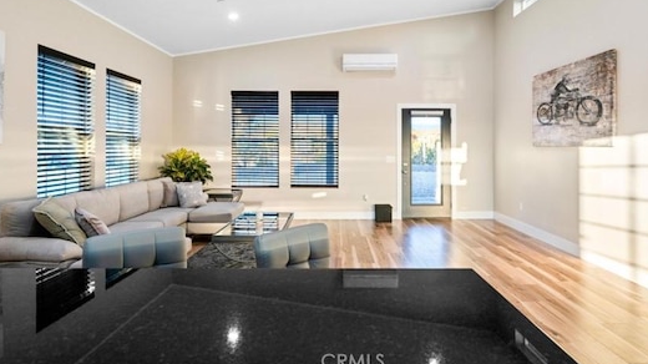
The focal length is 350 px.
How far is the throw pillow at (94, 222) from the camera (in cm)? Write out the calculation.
Edges: (79, 207), (99, 235)
Actual size ≈ 31.5 cm
Apparent size = √((99 - 79)² + (235 - 207)²) = 34 px
Depth = focal length × actual size / apparent size = 350 × 31.5 / 34 = 324.3 cm
